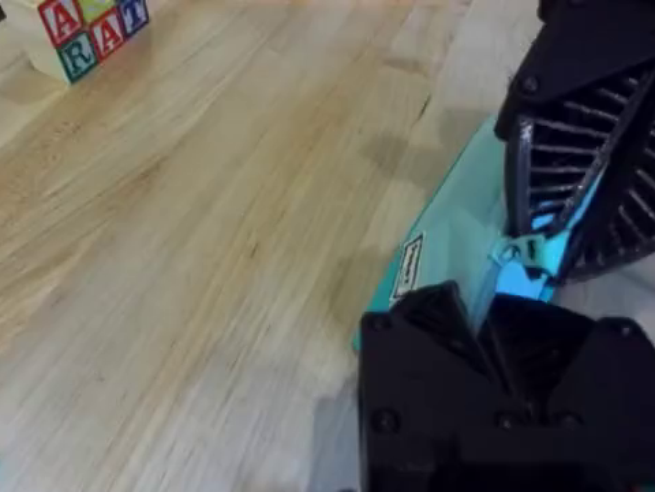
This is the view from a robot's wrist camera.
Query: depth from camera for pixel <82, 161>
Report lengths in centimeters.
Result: It's roughly 31.9 centimeters from the lens.
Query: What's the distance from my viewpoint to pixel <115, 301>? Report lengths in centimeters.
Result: Maybe 26.9 centimeters.
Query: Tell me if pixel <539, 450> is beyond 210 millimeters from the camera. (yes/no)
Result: no
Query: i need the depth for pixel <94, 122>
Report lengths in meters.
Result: 0.338 meters.
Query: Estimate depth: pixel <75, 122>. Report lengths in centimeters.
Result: I'd say 33.7 centimeters.
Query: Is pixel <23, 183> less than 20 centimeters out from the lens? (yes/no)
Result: no
